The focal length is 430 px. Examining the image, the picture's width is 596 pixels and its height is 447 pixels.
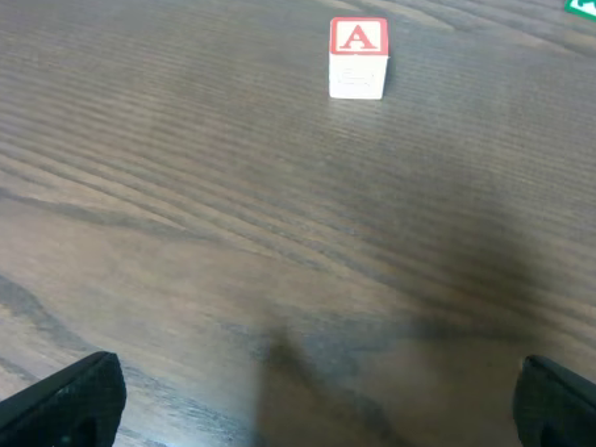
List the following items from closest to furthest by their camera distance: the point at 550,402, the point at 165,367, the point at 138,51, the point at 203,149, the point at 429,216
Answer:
the point at 550,402 → the point at 165,367 → the point at 429,216 → the point at 203,149 → the point at 138,51

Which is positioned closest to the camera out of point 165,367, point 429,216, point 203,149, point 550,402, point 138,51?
point 550,402

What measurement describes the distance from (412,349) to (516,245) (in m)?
0.07

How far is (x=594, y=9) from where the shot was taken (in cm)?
25.7

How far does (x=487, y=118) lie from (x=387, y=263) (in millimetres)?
104

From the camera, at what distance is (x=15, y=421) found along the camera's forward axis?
65 millimetres

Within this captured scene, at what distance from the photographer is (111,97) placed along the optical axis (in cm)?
25.1

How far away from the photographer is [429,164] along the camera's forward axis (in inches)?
8.54

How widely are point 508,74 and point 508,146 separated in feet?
0.18

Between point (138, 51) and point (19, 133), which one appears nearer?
point (19, 133)

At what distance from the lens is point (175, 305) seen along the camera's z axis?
0.626ft

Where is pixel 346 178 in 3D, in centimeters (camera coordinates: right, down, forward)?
(2.5, -2.3, 21.6)

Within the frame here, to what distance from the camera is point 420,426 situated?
16.2cm

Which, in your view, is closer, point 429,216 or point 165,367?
point 165,367

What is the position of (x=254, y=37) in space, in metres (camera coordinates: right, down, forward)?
(-0.027, -0.117, 0.269)

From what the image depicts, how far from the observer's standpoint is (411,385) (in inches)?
6.66

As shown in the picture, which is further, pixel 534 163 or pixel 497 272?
pixel 534 163

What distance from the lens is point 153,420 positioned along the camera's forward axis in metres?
0.17

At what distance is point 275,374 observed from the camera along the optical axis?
175 mm

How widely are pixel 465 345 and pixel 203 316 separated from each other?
0.368ft

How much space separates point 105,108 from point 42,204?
0.07 m

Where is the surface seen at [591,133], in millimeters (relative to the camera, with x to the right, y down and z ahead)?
(157, -48, 221)

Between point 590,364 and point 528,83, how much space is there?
0.512ft
